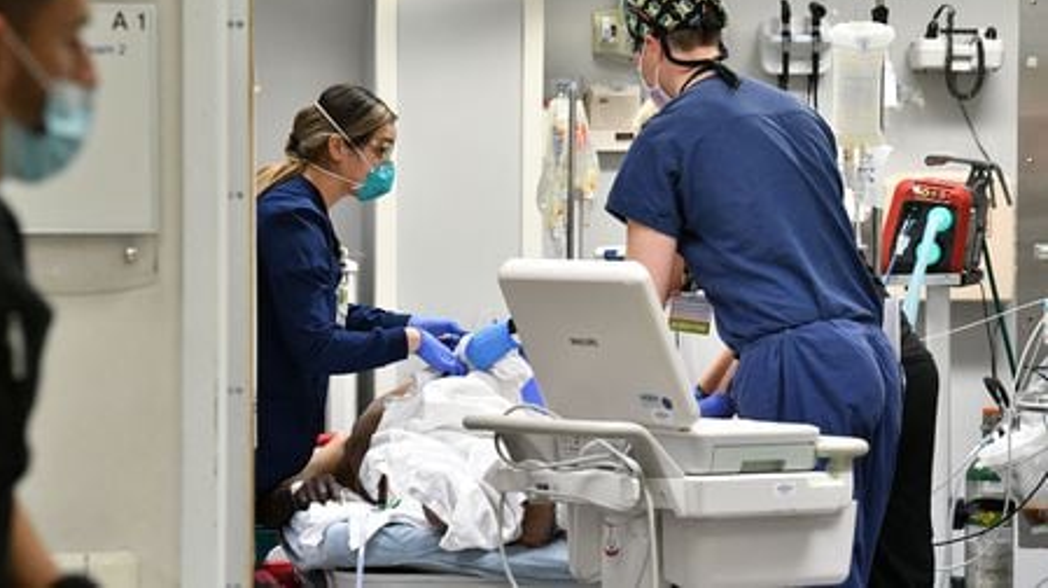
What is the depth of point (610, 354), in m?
4.687
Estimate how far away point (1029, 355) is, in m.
8.970
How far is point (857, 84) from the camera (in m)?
8.469
